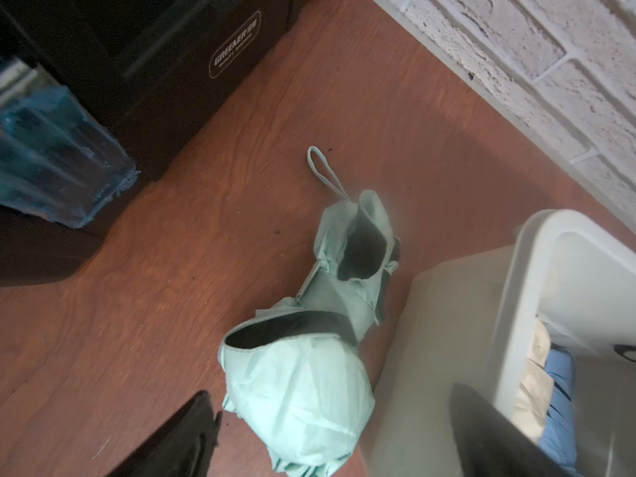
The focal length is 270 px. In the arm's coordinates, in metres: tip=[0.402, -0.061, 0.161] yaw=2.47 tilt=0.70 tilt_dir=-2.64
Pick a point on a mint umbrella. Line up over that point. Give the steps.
Mint umbrella: pixel (300, 405)
Where the gripper would land: (304, 360)
Gap right in the picture ≈ -0.001 m
Gap up in the picture ≈ -0.025 m
Picture right, in the arm's axes = (cos(yaw), sin(yaw)) = (cos(2.47), sin(2.47)) = (-0.783, 0.622)
Picture up, in the arm's axes = (-sin(yaw), cos(yaw)) = (-0.622, -0.783)
Move = gap right × picture right + gap up × picture up = -0.001 × (-0.783, 0.622) + (-0.025) × (-0.622, -0.783) = (0.016, 0.019) m
Target = tip + move = (0.402, -0.061) + (0.016, 0.019) = (0.418, -0.042) m
Distance to move = √(0.016² + 0.019²) = 0.025 m
Lined up before the move (within 0.02 m)? 0.025 ≥ 0.02, so no
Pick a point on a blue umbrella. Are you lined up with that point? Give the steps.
Blue umbrella: pixel (559, 413)
Where the gripper would land: (304, 360)
Gap right in the picture ≈ 0.267 m
Gap up in the picture ≈ -0.077 m
Picture right, in the arm's axes = (cos(yaw), sin(yaw)) = (cos(2.47), sin(2.47)) = (-0.783, 0.622)
Picture up, in the arm's axes = (-sin(yaw), cos(yaw)) = (-0.622, -0.783)
Move = gap right × picture right + gap up × picture up = 0.267 × (-0.783, 0.622) + (-0.077) × (-0.622, -0.783) = (-0.161, 0.226) m
Target = tip + move = (0.402, -0.061) + (-0.161, 0.226) = (0.241, 0.165) m
Distance to move = √((-0.161)² + 0.226²) = 0.277 m
Lined up (within 0.02 m)? 0.277 ≥ 0.02, so no
